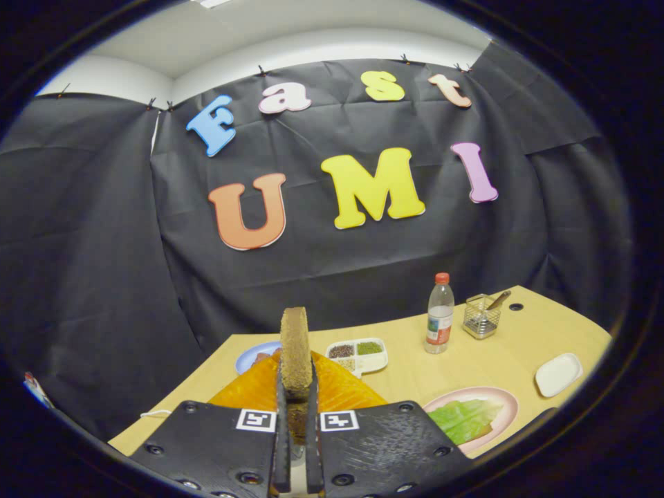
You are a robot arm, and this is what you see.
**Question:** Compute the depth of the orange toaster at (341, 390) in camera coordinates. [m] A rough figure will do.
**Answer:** 0.09 m

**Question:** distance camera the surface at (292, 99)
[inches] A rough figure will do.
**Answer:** 30 in

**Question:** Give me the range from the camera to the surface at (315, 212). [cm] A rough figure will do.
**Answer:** 81 cm

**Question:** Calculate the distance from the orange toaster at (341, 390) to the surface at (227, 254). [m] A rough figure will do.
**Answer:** 0.82 m

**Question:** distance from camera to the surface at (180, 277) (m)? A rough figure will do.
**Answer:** 0.76 m

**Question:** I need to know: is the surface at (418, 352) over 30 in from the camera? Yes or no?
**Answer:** No

